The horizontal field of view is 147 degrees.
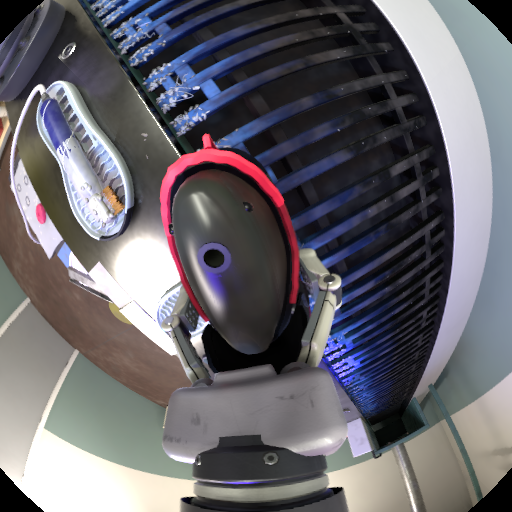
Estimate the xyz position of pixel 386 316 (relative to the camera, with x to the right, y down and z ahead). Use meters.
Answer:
(0.281, 0.130, 0.354)

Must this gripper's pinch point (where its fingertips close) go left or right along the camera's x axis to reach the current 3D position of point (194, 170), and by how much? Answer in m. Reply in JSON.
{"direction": "left", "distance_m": 0.018}

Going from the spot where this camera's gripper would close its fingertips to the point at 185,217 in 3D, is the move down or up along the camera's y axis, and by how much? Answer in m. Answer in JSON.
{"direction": "up", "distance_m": 0.029}

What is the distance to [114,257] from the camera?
22.4 cm

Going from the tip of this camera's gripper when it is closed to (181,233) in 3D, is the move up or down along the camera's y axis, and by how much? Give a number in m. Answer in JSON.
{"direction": "up", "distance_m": 0.024}

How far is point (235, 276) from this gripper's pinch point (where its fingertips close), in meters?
0.061

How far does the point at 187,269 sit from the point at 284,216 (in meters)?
0.052

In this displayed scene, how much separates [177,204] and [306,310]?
132 millimetres

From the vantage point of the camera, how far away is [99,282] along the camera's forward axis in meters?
0.239

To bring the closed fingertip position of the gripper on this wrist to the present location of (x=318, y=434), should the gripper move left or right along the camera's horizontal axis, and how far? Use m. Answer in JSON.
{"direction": "right", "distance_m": 0.020}

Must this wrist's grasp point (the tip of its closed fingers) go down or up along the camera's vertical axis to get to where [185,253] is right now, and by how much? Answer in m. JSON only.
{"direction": "up", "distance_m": 0.018}

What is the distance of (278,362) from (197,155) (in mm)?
107

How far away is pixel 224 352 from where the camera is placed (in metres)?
0.103

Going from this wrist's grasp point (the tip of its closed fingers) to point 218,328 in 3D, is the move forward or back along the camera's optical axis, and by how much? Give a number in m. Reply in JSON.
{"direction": "back", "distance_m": 0.047}

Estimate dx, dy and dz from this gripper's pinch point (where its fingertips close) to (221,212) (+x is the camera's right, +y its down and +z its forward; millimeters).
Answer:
(-5, -30, -70)

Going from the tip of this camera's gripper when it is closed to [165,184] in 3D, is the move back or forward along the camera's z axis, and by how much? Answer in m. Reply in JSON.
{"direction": "back", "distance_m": 0.059}

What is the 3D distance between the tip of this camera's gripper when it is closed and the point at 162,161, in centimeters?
15.8

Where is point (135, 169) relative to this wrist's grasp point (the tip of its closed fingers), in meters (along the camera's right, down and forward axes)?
(-0.127, -0.113, 0.050)

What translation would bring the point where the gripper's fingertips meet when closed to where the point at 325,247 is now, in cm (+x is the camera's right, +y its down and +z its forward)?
(12.1, -3.1, 19.1)

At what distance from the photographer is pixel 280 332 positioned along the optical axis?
10.5 cm
